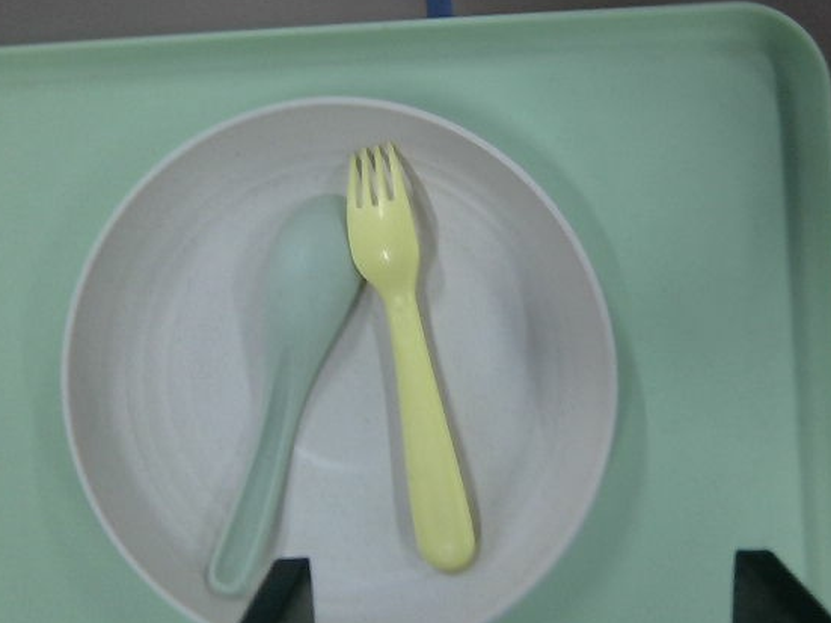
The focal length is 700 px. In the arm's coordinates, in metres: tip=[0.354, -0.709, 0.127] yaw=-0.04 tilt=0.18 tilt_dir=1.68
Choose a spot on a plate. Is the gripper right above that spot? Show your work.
Plate: at (542, 392)
Going straight down, the gripper lands at: (507, 488)
Error right in the picture ≈ 0.014 m
Error up in the picture ≈ 0.038 m
Picture right, in the arm's axes = (cos(yaw), sin(yaw)) = (cos(-0.04), sin(-0.04)) = (0.999, -0.040)
Picture up, in the arm's axes = (-sin(yaw), cos(yaw)) = (0.040, 0.999)
Move = error right * picture right + error up * picture up = 0.014 * (0.999, -0.040) + 0.038 * (0.040, 0.999) = (0.016, 0.037) m
New position = tip + move = (0.354, -0.709) + (0.016, 0.037) = (0.370, -0.672) m
Distance to move = sqrt(0.016^2 + 0.037^2) = 0.040 m
Lined up (within 0.02 m)? 0.040 >= 0.02, so no
